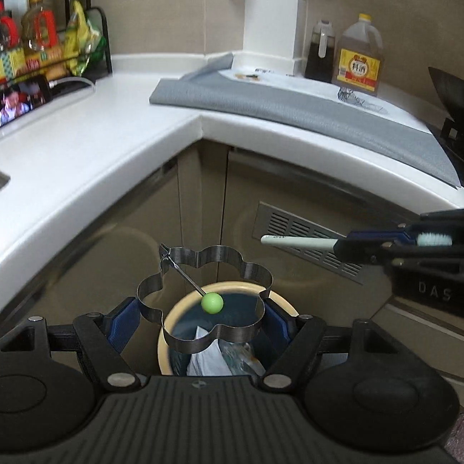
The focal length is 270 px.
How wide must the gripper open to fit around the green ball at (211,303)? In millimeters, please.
About 14 millimeters, judging by the image.
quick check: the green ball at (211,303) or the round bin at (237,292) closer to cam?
Pretty sure it's the green ball.
